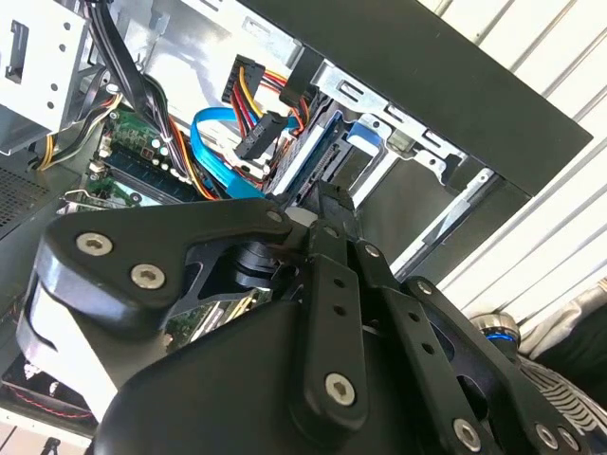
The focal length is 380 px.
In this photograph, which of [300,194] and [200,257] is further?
[300,194]

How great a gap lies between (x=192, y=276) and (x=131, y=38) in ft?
0.77

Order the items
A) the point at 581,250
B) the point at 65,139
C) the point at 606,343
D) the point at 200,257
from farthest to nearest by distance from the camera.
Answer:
1. the point at 606,343
2. the point at 581,250
3. the point at 65,139
4. the point at 200,257

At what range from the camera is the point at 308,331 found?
0.08 metres

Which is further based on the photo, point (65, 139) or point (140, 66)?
point (65, 139)

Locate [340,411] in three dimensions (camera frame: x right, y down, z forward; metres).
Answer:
(0.006, 0.031, 0.061)

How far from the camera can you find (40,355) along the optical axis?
0.252 ft

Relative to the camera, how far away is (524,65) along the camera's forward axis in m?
0.32

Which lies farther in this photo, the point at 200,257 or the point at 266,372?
the point at 200,257

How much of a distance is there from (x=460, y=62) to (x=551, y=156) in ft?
0.21

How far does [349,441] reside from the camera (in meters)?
0.07

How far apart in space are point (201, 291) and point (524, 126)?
0.500 ft

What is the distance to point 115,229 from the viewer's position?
80 millimetres

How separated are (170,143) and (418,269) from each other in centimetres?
20.2

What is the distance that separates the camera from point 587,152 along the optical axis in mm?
344

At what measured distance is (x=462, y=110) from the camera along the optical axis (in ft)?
0.53

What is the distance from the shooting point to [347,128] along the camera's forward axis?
0.628ft

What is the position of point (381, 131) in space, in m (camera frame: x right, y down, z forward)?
(0.039, -0.046, 0.185)

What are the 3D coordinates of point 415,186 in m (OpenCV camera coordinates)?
(0.086, -0.029, 0.286)

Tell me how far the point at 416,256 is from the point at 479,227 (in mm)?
37

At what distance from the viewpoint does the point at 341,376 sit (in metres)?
0.07

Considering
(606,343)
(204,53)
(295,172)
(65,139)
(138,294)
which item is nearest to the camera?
(138,294)

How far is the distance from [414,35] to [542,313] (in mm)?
437
